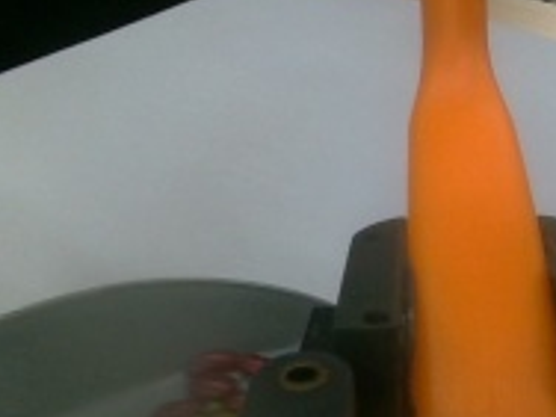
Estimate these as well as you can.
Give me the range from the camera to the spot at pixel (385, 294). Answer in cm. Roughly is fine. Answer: about 9cm
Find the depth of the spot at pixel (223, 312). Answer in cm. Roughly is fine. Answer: about 23cm
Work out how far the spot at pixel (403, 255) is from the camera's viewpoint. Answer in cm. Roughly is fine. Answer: about 10cm
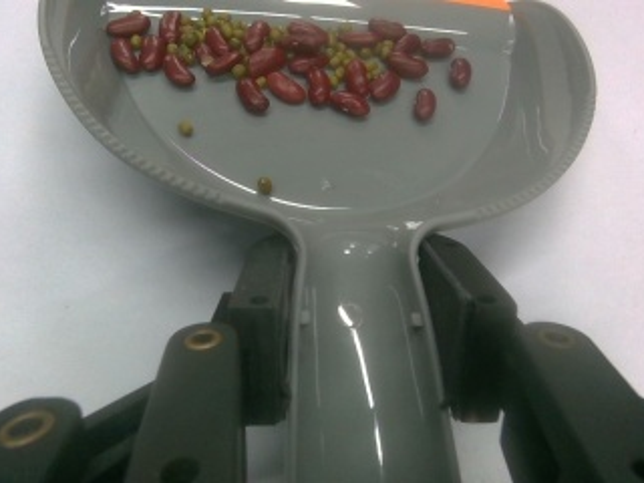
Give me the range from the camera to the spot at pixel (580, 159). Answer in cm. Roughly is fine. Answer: about 19cm
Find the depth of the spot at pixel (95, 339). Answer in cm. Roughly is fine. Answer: about 13cm
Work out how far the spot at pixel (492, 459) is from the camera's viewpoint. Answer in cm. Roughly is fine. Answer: about 13cm
